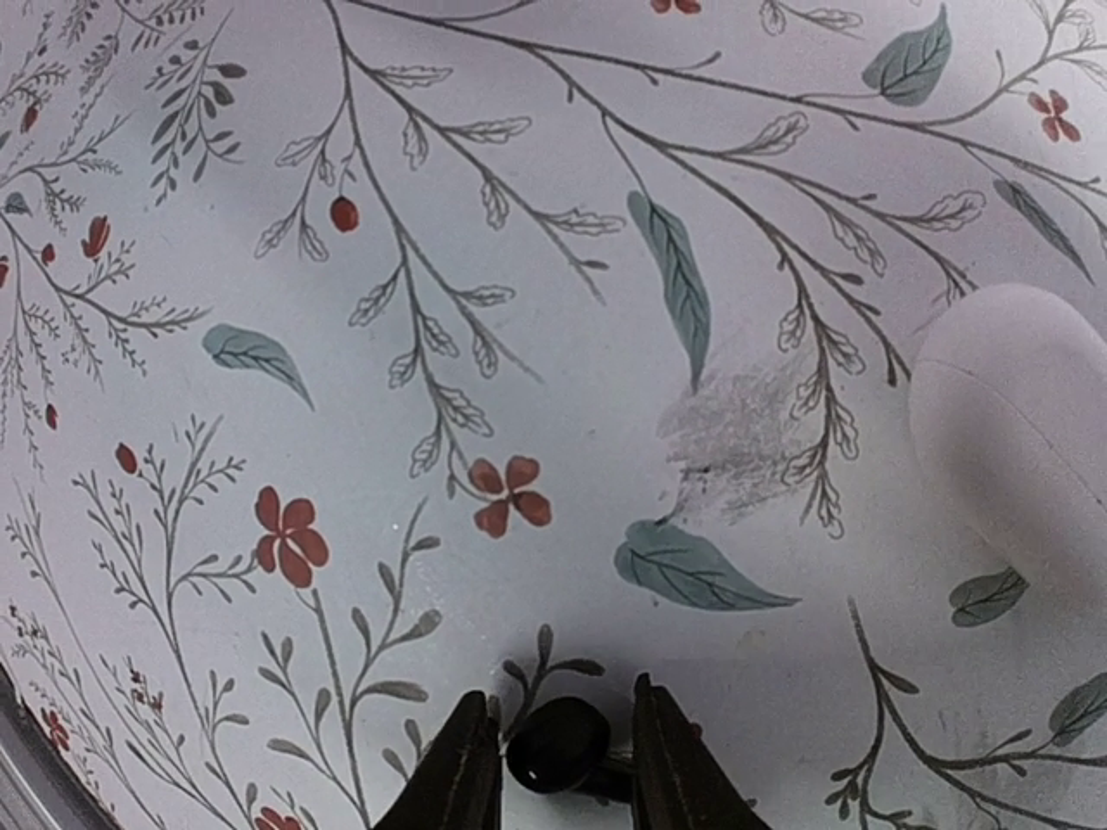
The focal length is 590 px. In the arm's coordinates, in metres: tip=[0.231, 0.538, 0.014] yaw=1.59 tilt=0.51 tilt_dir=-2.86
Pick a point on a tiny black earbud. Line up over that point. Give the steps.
Tiny black earbud: pixel (559, 747)
Spot straight below the gripper: (563, 713)
Error right in the picture ≈ 0.000 m
Error up in the picture ≈ -0.005 m
Picture right, in the arm's axes = (cos(yaw), sin(yaw)) = (cos(1.59), sin(1.59)) = (-0.019, 1.000)
Picture up, in the arm's axes = (-sin(yaw), cos(yaw)) = (-1.000, -0.019)
Move = error right × picture right + error up × picture up = 0.000 × (-0.019, 1.000) + (-0.005) × (-1.000, -0.019) = (0.005, 0.000) m
Goal = tip + move = (0.231, 0.538) + (0.005, 0.000) = (0.236, 0.538) m
Distance to move = √(0.005² + 0.000²) = 0.005 m
Lined up already (within 0.02 m)? 0.005 < 0.02, so yes
